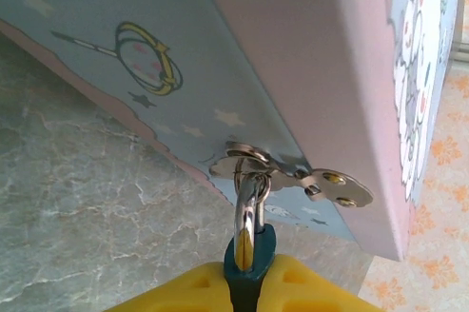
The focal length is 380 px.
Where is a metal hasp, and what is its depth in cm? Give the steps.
Position in the image: (329, 185)
Endpoints: (220, 159), (369, 203)
Apparent size = √((369 − 220)² + (203 − 159)²) = 155 px
Physical size ≈ 3.8 cm
Distance from the camera = focal length × physical size ÷ apparent size = 380 × 3.8 ÷ 155 = 9.3 cm
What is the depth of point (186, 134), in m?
0.09
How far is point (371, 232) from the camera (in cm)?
11.9
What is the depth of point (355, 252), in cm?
49.3
